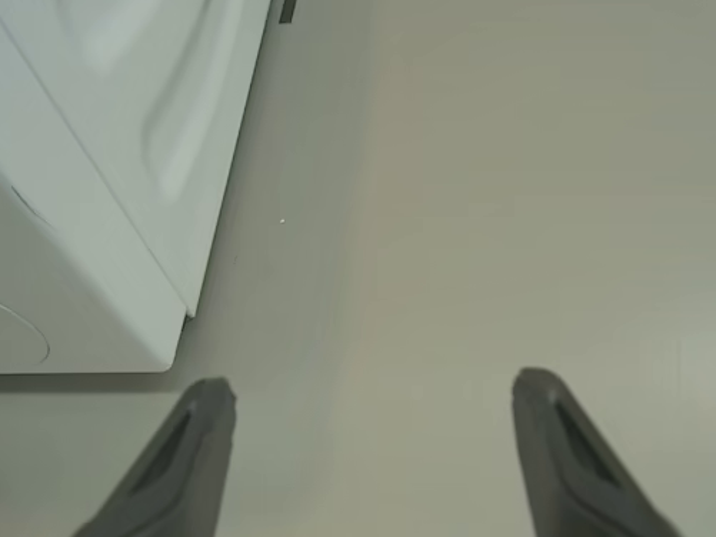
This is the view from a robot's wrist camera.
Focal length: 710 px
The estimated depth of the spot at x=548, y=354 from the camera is 383mm.
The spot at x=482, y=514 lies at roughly 342mm from the camera.
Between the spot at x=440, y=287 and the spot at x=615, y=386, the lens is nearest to the spot at x=615, y=386.
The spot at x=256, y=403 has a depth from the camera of 405mm.
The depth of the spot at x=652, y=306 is 391mm.
